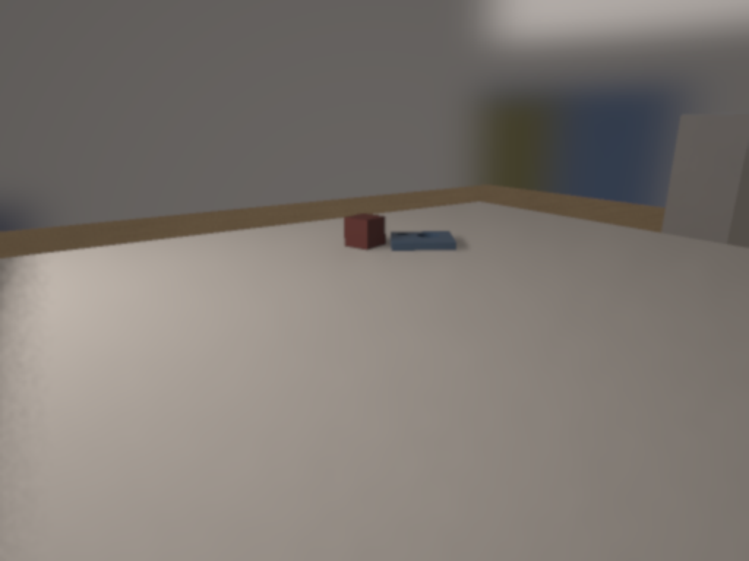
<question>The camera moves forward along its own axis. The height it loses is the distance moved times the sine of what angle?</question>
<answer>approximately 18 deg</answer>
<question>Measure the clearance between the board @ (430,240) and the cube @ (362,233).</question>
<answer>approximately 0.007m</answer>
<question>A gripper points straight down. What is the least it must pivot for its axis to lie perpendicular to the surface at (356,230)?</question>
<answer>approximately 90 deg</answer>
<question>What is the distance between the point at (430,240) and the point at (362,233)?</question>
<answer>approximately 0.093m</answer>
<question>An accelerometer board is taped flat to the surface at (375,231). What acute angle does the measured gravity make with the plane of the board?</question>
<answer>approximately 0 deg</answer>
